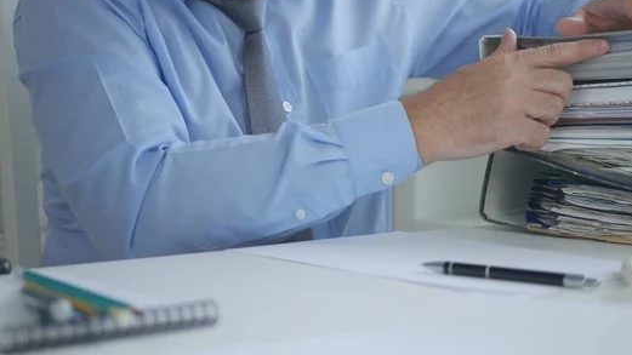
larger_object the black pen vs the sheet of white paper @ 436,247	sheet of white paper
grip width for the black pen (inches)	0.4
width of the shirt cuff in scene (inches)	2.6
